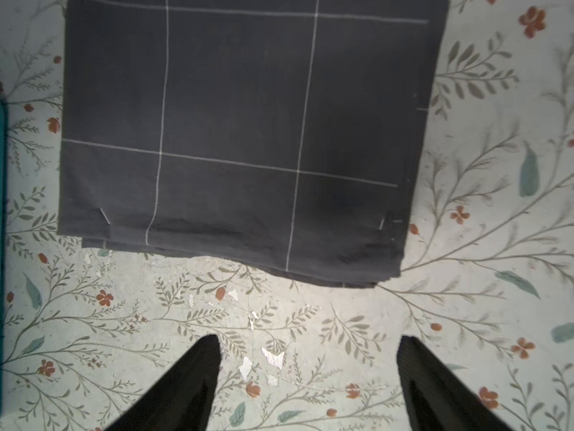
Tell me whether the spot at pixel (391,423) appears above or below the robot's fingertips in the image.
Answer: below
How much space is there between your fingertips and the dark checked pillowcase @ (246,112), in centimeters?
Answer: 13.1
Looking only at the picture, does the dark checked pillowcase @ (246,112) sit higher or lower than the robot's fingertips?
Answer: higher
